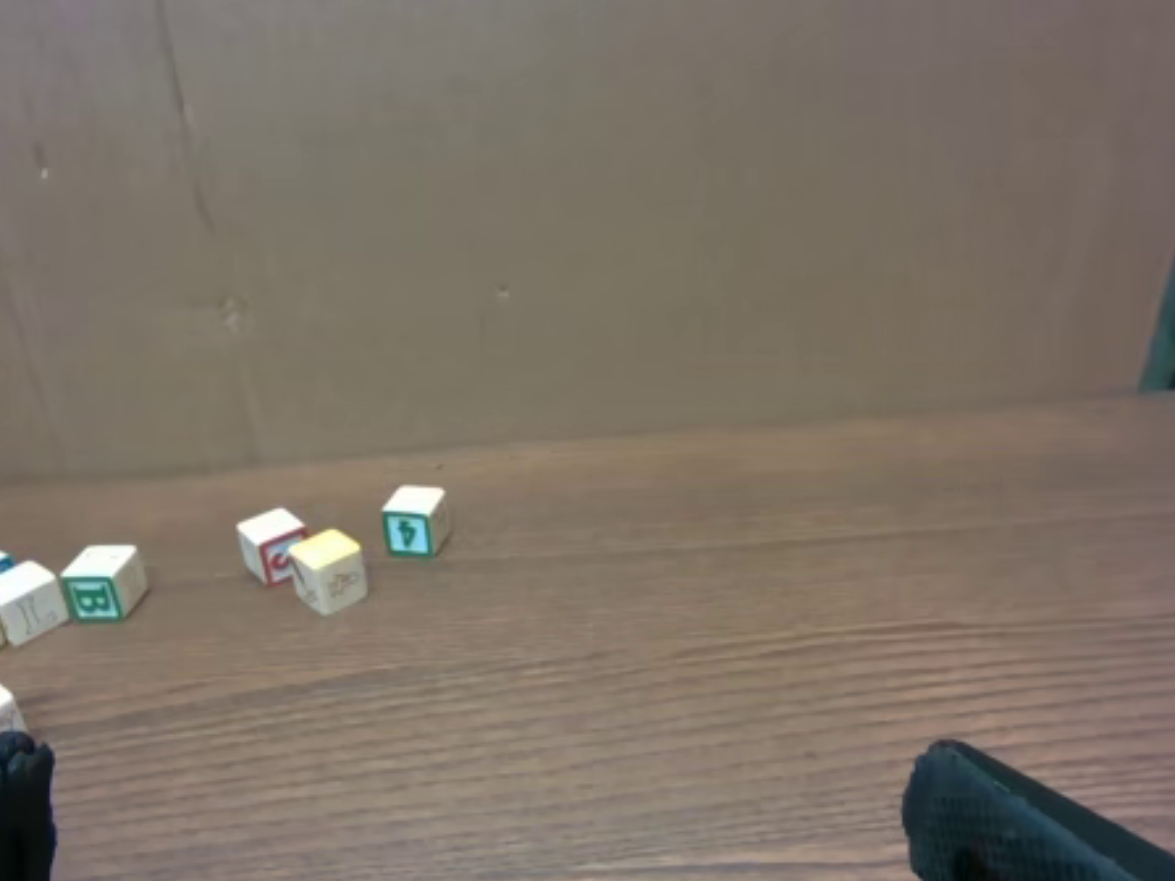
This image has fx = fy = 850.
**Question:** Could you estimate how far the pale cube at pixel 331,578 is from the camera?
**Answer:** 45.0 centimetres

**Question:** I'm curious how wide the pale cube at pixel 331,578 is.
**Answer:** 3.8 centimetres

